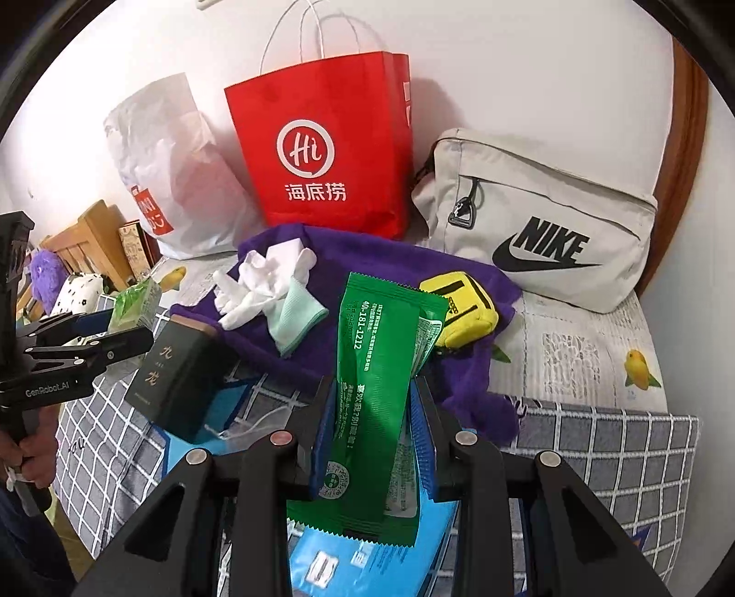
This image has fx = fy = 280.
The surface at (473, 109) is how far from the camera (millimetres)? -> 322 millimetres.
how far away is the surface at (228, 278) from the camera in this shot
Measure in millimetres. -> 301 millimetres.
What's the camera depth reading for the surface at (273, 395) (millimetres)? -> 265 millimetres.
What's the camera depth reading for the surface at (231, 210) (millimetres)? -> 395 millimetres.
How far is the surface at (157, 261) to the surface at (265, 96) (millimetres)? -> 730 millimetres.
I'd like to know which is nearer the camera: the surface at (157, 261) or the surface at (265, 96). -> The surface at (265, 96).
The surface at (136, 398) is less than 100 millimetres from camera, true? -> No.
